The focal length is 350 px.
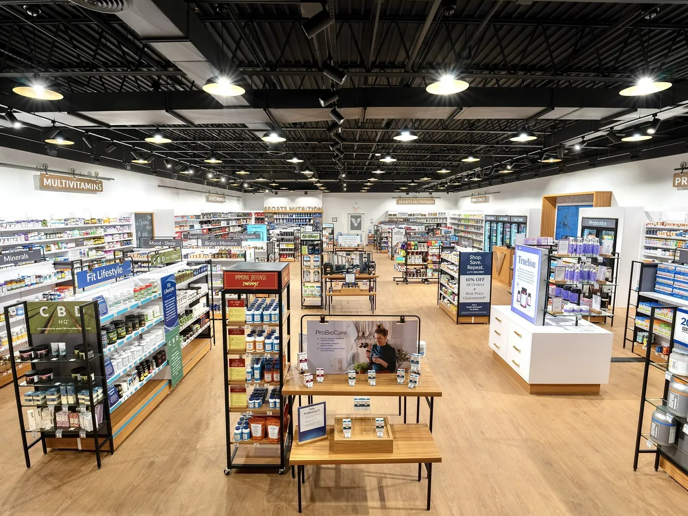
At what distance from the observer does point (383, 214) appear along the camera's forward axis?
2874cm

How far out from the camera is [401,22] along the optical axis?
5.04m

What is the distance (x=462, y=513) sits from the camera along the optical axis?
10.5 ft

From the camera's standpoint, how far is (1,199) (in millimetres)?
10226

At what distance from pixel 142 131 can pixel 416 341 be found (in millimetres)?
11180

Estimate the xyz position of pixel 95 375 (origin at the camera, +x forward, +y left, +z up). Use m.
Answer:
(4.01, 2.84, -1.35)

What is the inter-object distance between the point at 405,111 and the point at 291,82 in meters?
2.66

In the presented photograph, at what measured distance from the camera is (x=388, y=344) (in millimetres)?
3459

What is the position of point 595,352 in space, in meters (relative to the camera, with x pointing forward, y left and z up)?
(5.31, -3.93, -1.48)

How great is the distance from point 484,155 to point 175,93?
32.2 ft

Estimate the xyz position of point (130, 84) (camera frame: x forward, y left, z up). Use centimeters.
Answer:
(782, 479, 390)

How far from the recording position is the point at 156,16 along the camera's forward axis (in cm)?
370

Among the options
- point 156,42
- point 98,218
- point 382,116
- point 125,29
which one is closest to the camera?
point 156,42

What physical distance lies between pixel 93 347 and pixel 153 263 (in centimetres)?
315

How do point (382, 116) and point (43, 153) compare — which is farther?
point (43, 153)

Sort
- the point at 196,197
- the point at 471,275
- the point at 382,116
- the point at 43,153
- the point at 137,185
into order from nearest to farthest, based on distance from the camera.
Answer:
the point at 382,116 → the point at 471,275 → the point at 43,153 → the point at 137,185 → the point at 196,197

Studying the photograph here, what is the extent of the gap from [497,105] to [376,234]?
20.4 m

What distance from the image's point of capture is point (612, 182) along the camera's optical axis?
12389 mm

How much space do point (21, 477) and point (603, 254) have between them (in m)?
9.02

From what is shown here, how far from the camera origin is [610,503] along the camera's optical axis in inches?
130

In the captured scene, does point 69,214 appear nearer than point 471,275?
No

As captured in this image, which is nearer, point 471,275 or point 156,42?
point 156,42

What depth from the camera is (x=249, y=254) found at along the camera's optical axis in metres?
10.9
